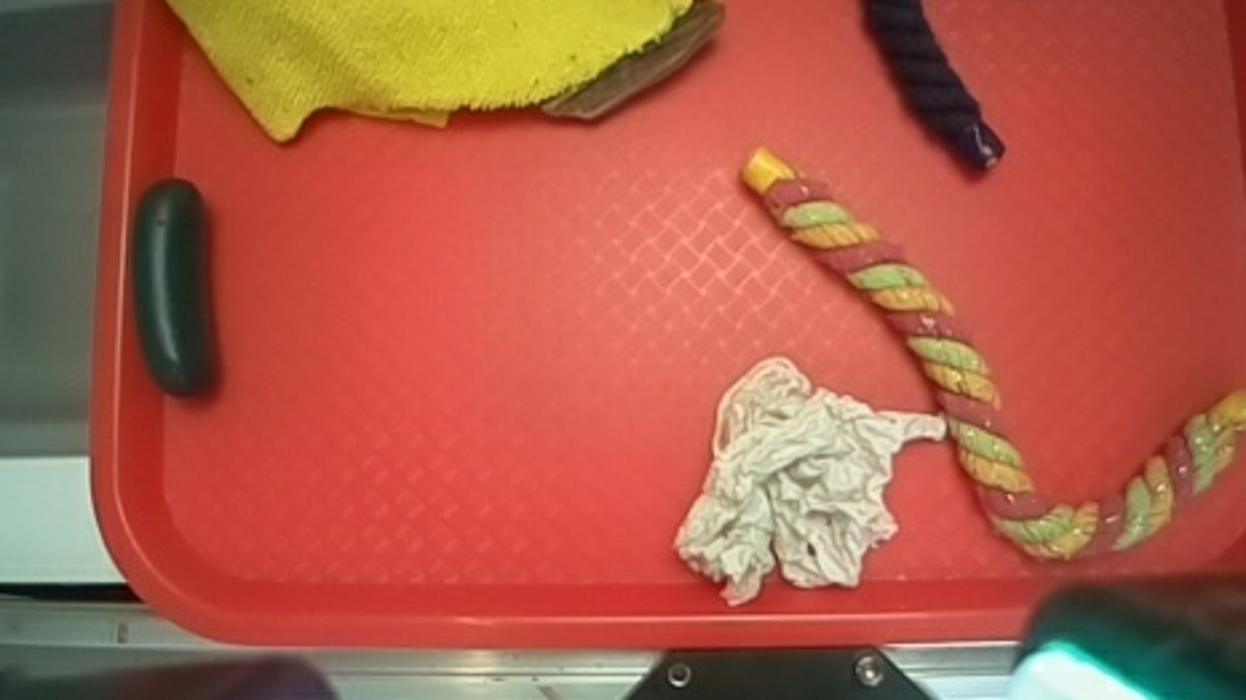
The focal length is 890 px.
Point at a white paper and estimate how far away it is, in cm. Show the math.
Position in the image: (795, 476)
Opposite edges: (769, 581), (840, 397)
Size in the image = √((840 - 769)² + (581 - 397)²) = 197 px
Physical size ≈ 6.1 cm
Distance from the camera = focal length × physical size / size in the image = 890 × 6.1 / 197 = 27.6 cm
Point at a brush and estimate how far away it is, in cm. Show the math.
Position in the image: (640, 60)
Opposite edges: (566, 119), (722, 10)
Size in the image = √((722 - 566)² + (119 - 10)²) = 190 px
Physical size ≈ 6.1 cm
Distance from the camera = focal length × physical size / size in the image = 890 × 6.1 / 190 = 28.6 cm
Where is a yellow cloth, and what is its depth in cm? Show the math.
Position in the image: (399, 14)
Opposite edges: (169, 9), (646, 48)
Size in the image = √((646 - 169)² + (48 - 9)²) = 479 px
Physical size ≈ 15.2 cm
Distance from the camera = focal length × physical size / size in the image = 890 × 15.2 / 479 = 28.2 cm
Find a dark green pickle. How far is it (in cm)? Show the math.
Position in the image: (172, 284)
Opposite edges: (166, 183), (178, 393)
Size in the image = √((178 - 166)² + (393 - 183)²) = 210 px
Physical size ≈ 6.7 cm
Distance from the camera = focal length × physical size / size in the image = 890 × 6.7 / 210 = 28.4 cm
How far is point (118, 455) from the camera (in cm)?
26.9
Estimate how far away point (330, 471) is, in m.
0.282
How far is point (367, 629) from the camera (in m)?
0.267
